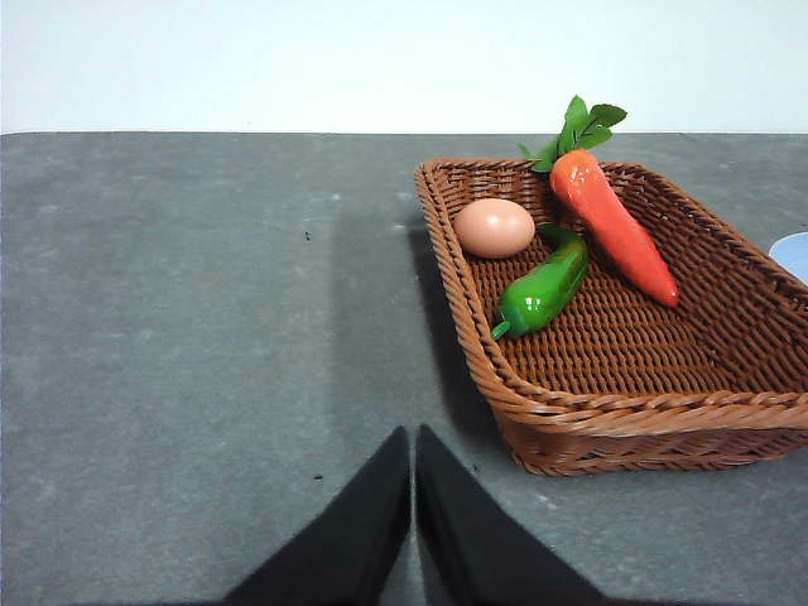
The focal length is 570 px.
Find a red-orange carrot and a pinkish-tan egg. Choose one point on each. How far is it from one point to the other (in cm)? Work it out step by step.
Red-orange carrot: at (612, 227), depth ≈ 40.0 cm
Pinkish-tan egg: at (493, 227), depth ≈ 40.4 cm
Difference across the image ≈ 8.2 cm
Depth difference = 40.4 - 40.0 = 0.4 cm
Distance = √(difference across the image² + depth difference²) = √(8.2² + 0.4²) = 8.2 cm
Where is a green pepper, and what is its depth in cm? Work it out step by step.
Position in the image: (543, 285)
Opposite edges: (521, 277), (567, 303)
Span in pixels = √((567 - 521)² + (303 - 277)²) = 53 px
Physical span ≈ 3.3 cm
Depth = focal length · physical span / span in pixels = 570 · 3.3 / 53 = 35.5 cm
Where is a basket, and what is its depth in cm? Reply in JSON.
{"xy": [606, 404], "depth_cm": 21.6}
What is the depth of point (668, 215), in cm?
41.9
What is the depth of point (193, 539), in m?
0.23
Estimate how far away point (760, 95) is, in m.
0.78
